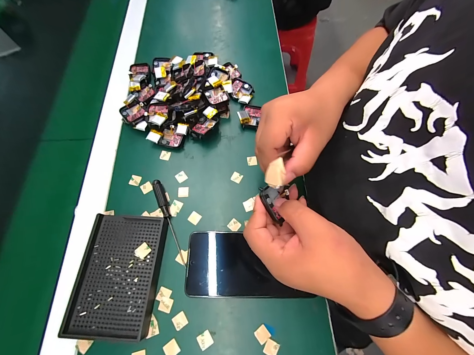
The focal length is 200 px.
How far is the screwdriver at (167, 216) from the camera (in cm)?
28.7
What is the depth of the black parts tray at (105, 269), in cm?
25.9
